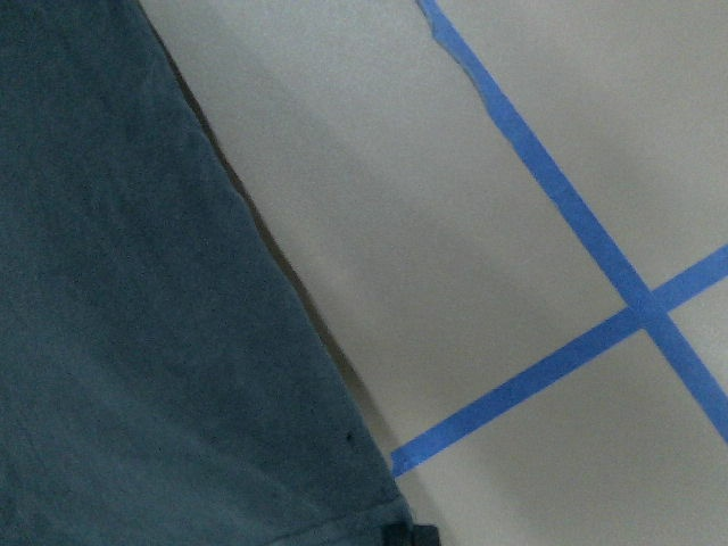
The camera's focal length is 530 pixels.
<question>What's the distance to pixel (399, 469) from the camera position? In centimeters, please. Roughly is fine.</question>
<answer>22 centimeters, roughly.</answer>
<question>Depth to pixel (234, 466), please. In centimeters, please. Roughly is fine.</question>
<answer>I'd estimate 21 centimeters.</answer>
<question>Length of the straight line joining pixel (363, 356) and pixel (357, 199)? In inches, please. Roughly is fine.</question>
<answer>Roughly 3 inches in a straight line.</answer>
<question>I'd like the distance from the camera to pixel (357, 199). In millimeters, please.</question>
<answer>The depth is 233 millimeters.</answer>
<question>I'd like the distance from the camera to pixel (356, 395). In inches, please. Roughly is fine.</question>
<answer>9 inches from the camera.</answer>
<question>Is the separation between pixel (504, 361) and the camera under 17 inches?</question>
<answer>Yes.</answer>
